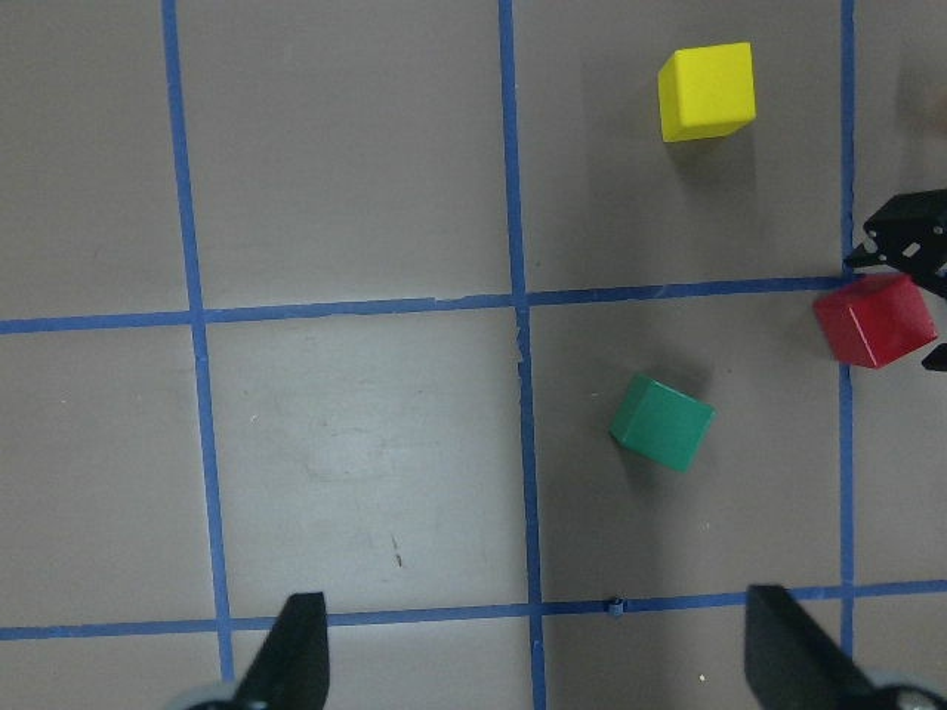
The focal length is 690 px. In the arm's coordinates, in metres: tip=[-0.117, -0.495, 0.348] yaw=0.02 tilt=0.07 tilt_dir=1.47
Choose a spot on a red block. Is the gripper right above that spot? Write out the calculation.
Red block: pixel (876, 321)
Going straight down, the gripper lands at: (494, 412)
Error right in the picture ≈ 0.255 m
Error up in the picture ≈ 0.063 m
Picture right, in the arm's axes = (cos(yaw), sin(yaw)) = (cos(0.02), sin(0.02)) = (1.000, 0.020)
Picture up, in the arm's axes = (-sin(yaw), cos(yaw)) = (-0.020, 1.000)
Move = error right * picture right + error up * picture up = 0.255 * (1.000, 0.020) + 0.063 * (-0.020, 1.000) = (0.254, 0.068) m
Goal = tip + move = (-0.117, -0.495) + (0.254, 0.068) = (0.137, -0.427) m
Length of the move = sqrt(0.254^2 + 0.068^2) = 0.263 m
Lined up (within 0.02 m)? 0.263 >= 0.02, so no
